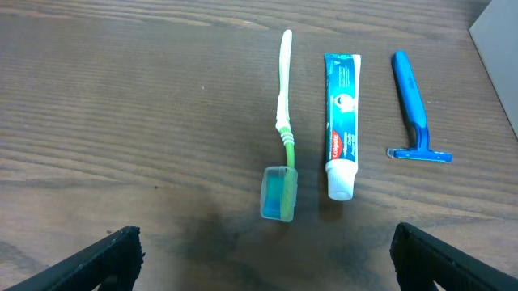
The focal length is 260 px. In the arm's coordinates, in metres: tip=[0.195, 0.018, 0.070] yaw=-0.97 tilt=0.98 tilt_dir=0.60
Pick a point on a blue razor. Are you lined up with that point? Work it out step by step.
Blue razor: at (419, 153)
Where the gripper would land if lowered vertically: (259, 263)
Error right in the image ≈ 0.119 m
Error up in the image ≈ 0.074 m
Image right, in the arm's axes = (cos(yaw), sin(yaw)) = (cos(-0.97), sin(-0.97)) = (0.565, -0.825)
Image up, in the arm's axes = (-sin(yaw), cos(yaw)) = (0.825, 0.565)
Move = error right × image right + error up × image up = 0.119 × (0.565, -0.825) + 0.074 × (0.825, 0.565) = (0.128, -0.056) m
Target = tip + move = (0.195, 0.018) + (0.128, -0.056) = (0.323, -0.038) m
Length of the move = √(0.128² + (-0.056)²) = 0.140 m
Lined up (within 0.02 m)? 0.140 ≥ 0.02, so no
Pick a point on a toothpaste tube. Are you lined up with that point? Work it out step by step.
Toothpaste tube: at (342, 64)
Where the gripper would land if lowered vertically: (259, 263)
Error right in the image ≈ 0.073 m
Error up in the image ≈ 0.162 m
Image right, in the arm's axes = (cos(yaw), sin(yaw)) = (cos(-0.97), sin(-0.97)) = (0.565, -0.825)
Image up, in the arm's axes = (-sin(yaw), cos(yaw)) = (0.825, 0.565)
Move = error right × image right + error up × image up = 0.073 × (0.565, -0.825) + 0.162 × (0.825, 0.565) = (0.175, 0.031) m
Target = tip + move = (0.195, 0.018) + (0.175, 0.031) = (0.370, 0.049) m
Length of the move = √(0.175² + 0.031²) = 0.178 m
Lined up (within 0.02 m)? 0.178 ≥ 0.02, so no
